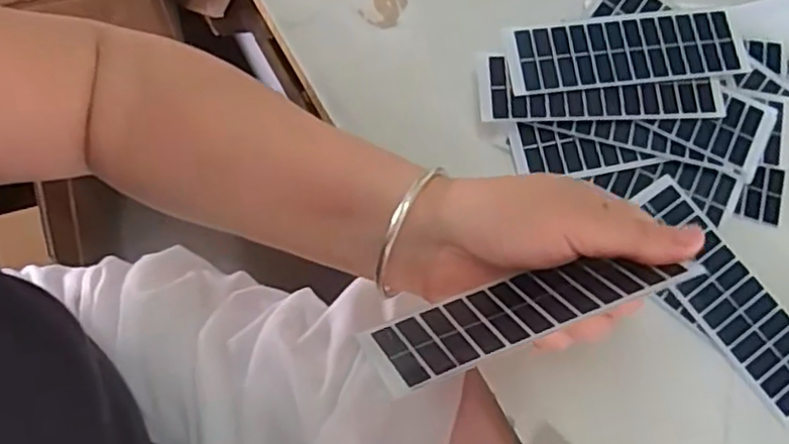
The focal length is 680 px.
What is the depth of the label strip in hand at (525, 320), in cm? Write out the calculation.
Opposite edges: (384, 381), (696, 261)
Actual size ~ 13.5 cm
Size in pixels = sqrt((696 - 384)**2 + (381 - 261)**2) = 334 px
Depth = focal length * actual size / size in pixels = 680 * 13.5 / 334 = 27.5 cm
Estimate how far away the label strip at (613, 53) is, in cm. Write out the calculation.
Opposite edges: (509, 65), (740, 41)
Actual size ~ 13.3 cm
Size in pixels = sqrt((740 - 509)**2 + (65 - 41)**2) = 232 px
Depth = focal length * actual size / size in pixels = 680 * 13.3 / 232 = 39.0 cm
